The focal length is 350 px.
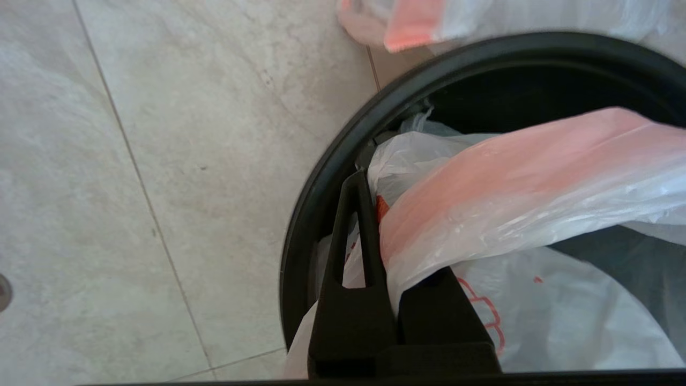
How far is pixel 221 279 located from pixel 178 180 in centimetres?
13.0

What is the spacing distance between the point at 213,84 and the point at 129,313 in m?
0.301

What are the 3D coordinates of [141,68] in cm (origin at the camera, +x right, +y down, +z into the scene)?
(-23.0, -14.9, 39.9)

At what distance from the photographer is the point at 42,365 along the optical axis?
444mm

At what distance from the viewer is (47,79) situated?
0.395 meters

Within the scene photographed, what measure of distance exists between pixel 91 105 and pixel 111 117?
25 mm

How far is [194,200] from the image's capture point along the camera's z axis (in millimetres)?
421

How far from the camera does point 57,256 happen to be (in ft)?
1.386

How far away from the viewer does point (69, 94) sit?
1.306ft

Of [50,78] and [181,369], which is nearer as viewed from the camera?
[50,78]

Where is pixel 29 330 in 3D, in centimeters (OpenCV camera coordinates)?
(-39.0, 16.4, 43.5)

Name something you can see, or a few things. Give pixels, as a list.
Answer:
- new bag (514, 176)
- bin (321, 176)

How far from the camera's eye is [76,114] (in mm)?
401

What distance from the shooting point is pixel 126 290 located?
0.433 meters

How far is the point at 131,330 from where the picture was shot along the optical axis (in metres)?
0.440

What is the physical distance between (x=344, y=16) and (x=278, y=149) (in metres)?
0.169
